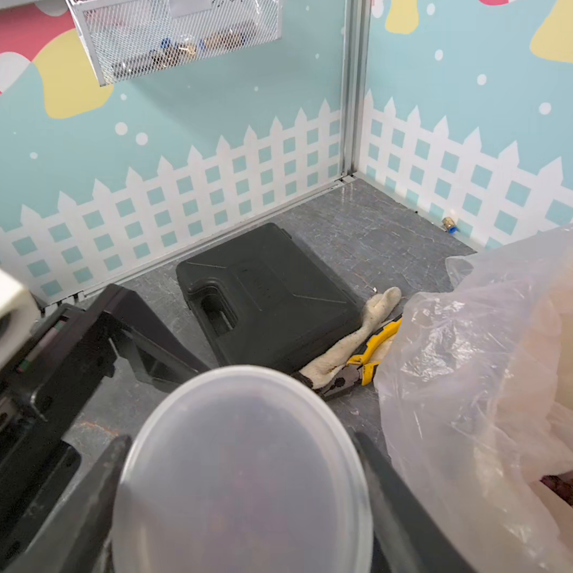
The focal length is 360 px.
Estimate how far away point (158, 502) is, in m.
0.083
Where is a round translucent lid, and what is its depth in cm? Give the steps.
Pixel: (243, 509)
Edge pixels: (121, 478), (364, 478)
Size in the image = 364 - 121 = 243 px
Actual size ≈ 5.6 cm
Depth = focal length × actual size / size in the image = 360 × 5.6 / 243 = 8.3 cm
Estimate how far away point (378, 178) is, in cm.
81.1
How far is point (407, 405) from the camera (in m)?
0.180
